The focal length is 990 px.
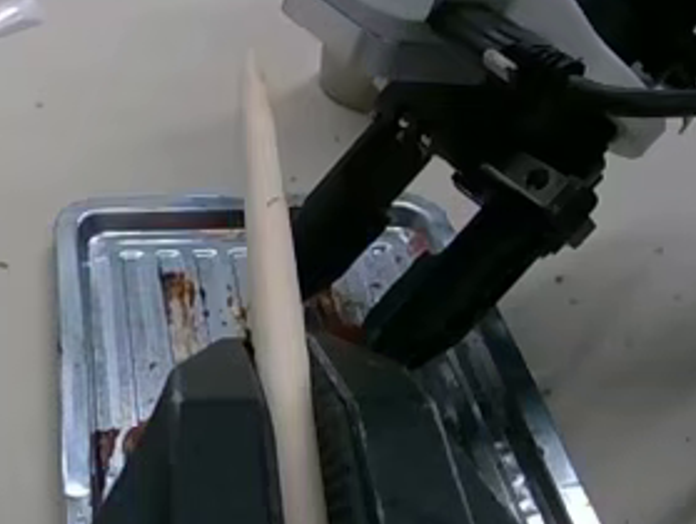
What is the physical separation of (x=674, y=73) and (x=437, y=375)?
10.6 cm

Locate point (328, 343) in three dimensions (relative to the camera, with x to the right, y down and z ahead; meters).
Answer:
(-0.002, 0.007, 0.090)

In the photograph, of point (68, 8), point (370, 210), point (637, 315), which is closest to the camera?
point (370, 210)

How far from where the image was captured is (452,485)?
0.071m

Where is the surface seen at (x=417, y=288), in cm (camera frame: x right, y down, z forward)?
(1.8, 0.7, 27.3)

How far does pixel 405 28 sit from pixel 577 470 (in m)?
0.132

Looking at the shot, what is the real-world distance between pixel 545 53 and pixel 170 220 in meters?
0.154

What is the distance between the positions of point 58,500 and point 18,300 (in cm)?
7.8

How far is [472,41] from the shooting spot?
8.64 inches

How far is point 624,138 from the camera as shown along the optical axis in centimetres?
26.5

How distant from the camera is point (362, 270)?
1.069 ft

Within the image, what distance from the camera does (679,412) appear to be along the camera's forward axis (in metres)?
0.306

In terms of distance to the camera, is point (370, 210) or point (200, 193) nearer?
point (370, 210)

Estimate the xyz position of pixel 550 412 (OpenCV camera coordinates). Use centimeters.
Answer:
(5.6, 4.3, 28.9)

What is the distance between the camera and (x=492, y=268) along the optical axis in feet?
0.870

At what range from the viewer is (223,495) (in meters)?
0.068

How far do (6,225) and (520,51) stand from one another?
18.8 cm

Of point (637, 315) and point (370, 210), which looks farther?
point (637, 315)

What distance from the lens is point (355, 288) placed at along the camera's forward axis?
0.318m

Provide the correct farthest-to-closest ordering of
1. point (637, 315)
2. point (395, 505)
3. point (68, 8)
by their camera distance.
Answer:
point (68, 8) > point (637, 315) > point (395, 505)

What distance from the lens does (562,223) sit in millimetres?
257
